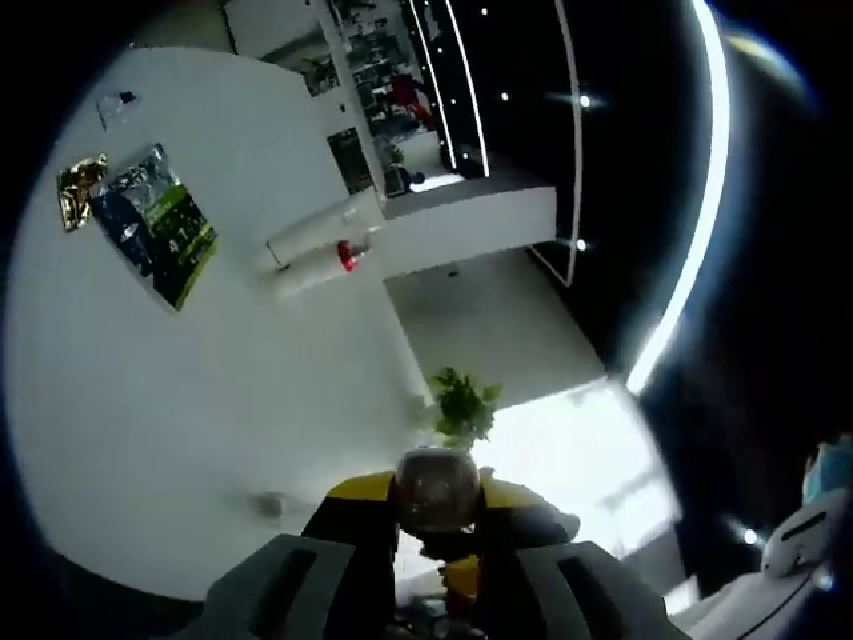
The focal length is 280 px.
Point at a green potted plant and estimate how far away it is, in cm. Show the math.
Location: (467, 407)
Edge pixels: (437, 404), (492, 418)
Apparent size = sqrt((492 - 437)^2 + (418 - 404)^2) = 57 px
Actual size: about 24.9 cm
Distance = focal length * actual size / apparent size = 280 * 24.9 / 57 = 122.3 cm
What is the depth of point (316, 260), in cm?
32.6
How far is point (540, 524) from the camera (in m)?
0.068
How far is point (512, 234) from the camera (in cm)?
280.2
